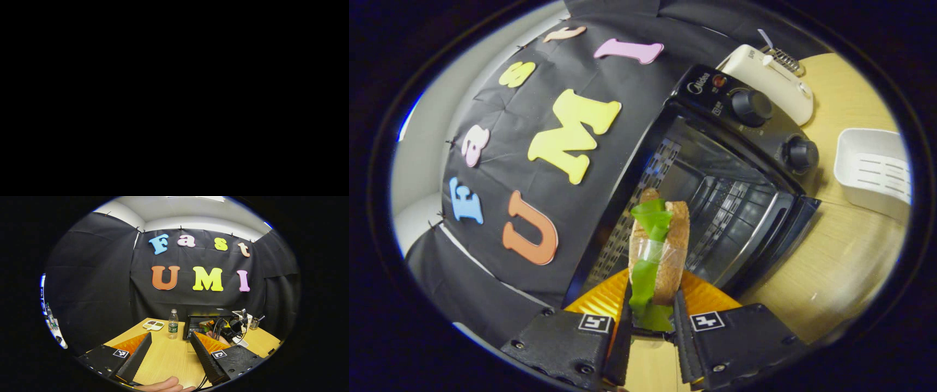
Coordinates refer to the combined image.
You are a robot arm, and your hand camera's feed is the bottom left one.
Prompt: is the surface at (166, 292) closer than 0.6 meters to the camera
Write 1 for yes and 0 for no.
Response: 0

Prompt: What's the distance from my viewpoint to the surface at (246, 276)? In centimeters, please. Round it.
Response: 76

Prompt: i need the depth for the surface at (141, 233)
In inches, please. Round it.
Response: 35

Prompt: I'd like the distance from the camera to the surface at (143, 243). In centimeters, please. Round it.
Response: 89

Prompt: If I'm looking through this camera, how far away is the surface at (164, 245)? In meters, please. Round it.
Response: 0.90

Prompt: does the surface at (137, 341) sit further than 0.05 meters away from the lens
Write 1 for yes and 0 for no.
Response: 1

